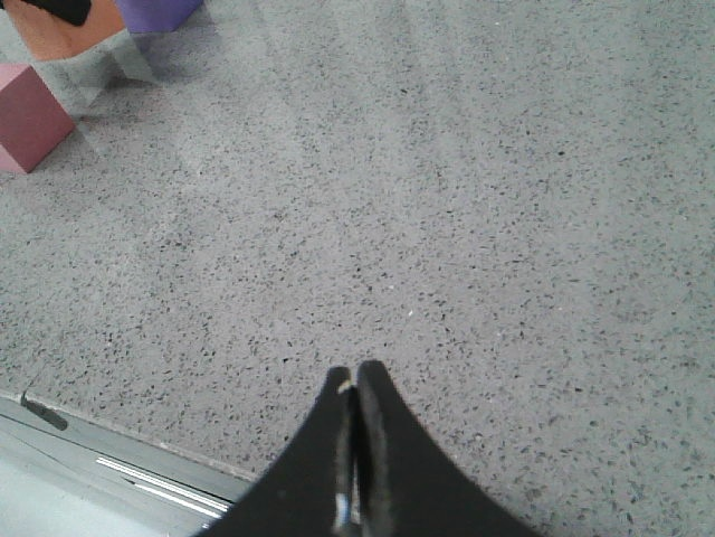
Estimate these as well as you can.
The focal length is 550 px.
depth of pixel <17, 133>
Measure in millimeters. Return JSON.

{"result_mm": 421}

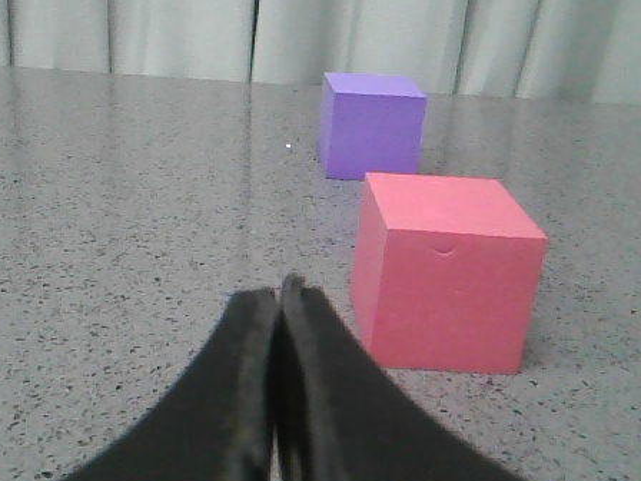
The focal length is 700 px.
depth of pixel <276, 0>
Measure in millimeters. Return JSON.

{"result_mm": 648}

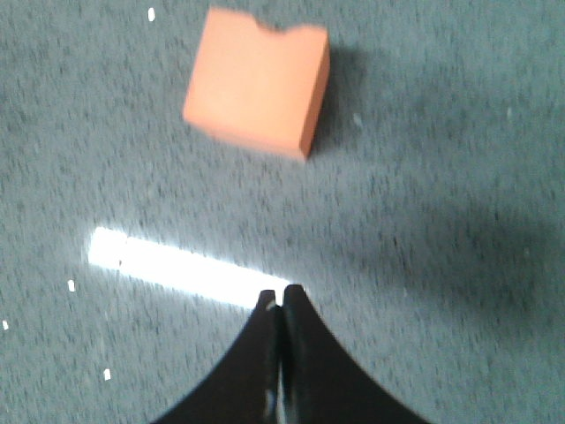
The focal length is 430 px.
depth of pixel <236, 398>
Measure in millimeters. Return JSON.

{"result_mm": 67}

